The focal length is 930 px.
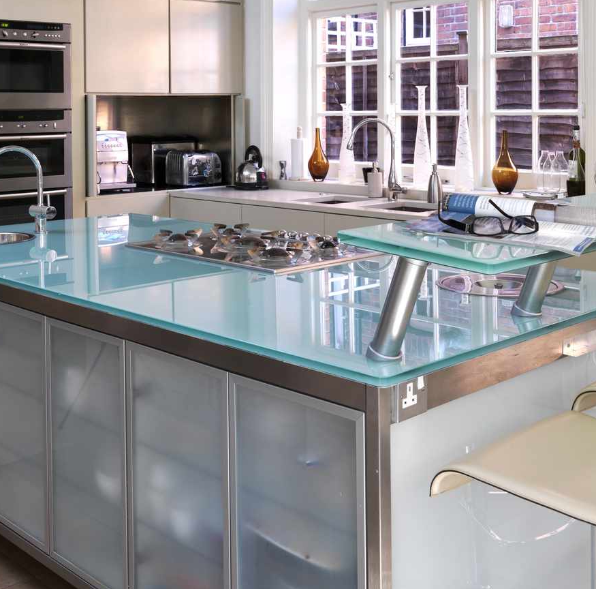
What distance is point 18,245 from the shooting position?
3.13 meters

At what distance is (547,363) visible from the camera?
2.06 metres

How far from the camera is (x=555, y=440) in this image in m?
1.71

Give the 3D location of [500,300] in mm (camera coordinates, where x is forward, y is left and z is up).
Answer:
(2206, -472, -14)

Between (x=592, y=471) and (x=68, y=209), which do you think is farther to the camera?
(x=68, y=209)

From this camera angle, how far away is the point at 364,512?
5.54ft

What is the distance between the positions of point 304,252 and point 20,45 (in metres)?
2.49

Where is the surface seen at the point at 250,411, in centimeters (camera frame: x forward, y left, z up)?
(190, 10, -24)

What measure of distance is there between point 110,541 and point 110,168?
124 inches

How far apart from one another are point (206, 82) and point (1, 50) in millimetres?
1326

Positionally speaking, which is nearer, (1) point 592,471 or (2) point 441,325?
(1) point 592,471

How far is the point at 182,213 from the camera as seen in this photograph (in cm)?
535

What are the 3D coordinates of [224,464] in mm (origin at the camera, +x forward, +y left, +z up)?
(1970, 156, -358)

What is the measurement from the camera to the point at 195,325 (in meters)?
1.95

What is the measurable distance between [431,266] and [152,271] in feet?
2.65

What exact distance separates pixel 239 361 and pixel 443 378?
41 centimetres

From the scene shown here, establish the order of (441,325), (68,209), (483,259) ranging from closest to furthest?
(483,259) → (441,325) → (68,209)

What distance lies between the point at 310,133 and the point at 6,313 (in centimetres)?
328

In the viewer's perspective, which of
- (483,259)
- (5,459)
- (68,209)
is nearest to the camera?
(483,259)

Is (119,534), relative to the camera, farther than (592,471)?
Yes

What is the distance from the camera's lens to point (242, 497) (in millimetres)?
1949

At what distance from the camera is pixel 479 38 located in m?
4.68

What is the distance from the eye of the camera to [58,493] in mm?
2513
